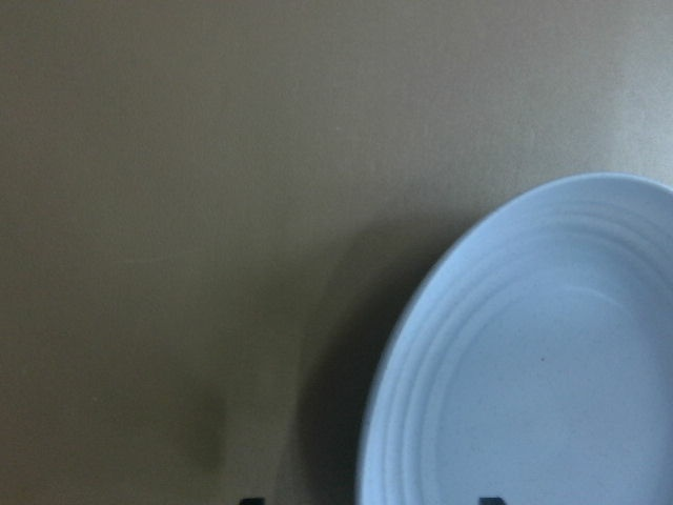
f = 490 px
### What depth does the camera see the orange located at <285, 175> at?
There isn't an orange in this view.

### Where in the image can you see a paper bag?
I don't see any paper bag in this image.

